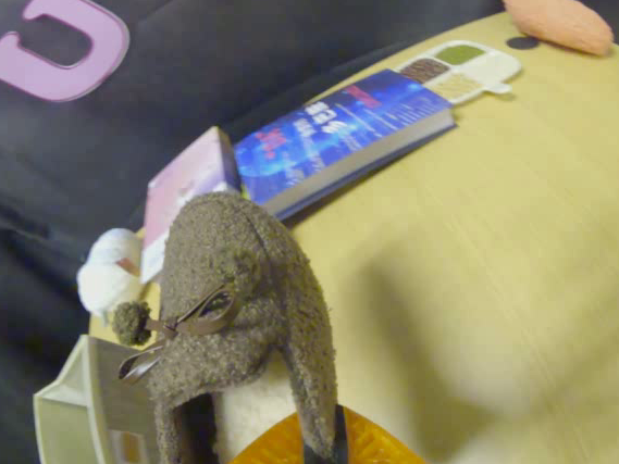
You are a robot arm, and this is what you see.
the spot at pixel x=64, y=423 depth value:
30.7 cm
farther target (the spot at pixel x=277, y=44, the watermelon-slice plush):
watermelon-slice plush not found
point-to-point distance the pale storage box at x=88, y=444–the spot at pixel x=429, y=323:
44.7 cm
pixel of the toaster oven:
no toaster oven in view
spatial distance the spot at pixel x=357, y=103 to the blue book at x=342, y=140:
9.9 cm
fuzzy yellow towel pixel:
no fuzzy yellow towel in view
